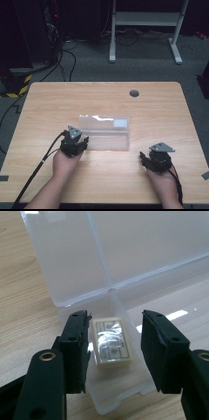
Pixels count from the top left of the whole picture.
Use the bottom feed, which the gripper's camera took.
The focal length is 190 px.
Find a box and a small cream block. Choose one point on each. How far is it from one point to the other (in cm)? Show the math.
Box: pixel (156, 263), depth ≈ 14.9 cm
Small cream block: pixel (111, 342), depth ≈ 12.2 cm
Offset across the image ≈ 7.0 cm
Depth offset = 14.9 − 12.2 = 2.7 cm
Total distance = √(offset across the image² + depth offset²) = √(7.0² + 2.7²) = 7.5 cm
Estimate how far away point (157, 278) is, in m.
0.15
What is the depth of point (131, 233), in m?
0.14
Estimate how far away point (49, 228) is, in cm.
12.1
